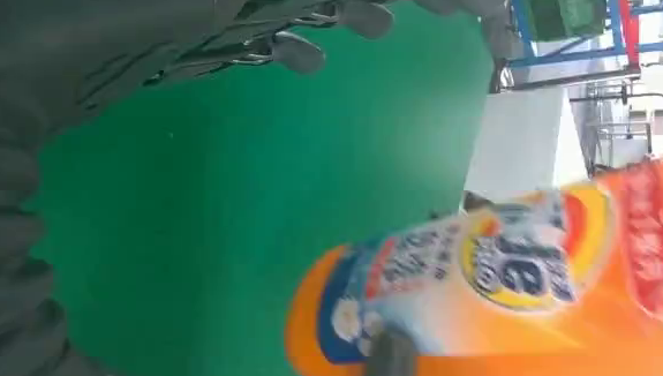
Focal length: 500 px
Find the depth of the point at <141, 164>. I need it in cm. The point at <141, 164> sits about 30.7 cm away.
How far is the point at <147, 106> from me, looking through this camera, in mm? It's roughly 308 mm from the lens.
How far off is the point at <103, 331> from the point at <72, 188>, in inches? That's roughly 3.2 in.
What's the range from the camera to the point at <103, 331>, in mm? It's about 293 mm away.
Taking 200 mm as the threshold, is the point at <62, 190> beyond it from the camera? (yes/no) yes
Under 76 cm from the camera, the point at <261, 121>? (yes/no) yes
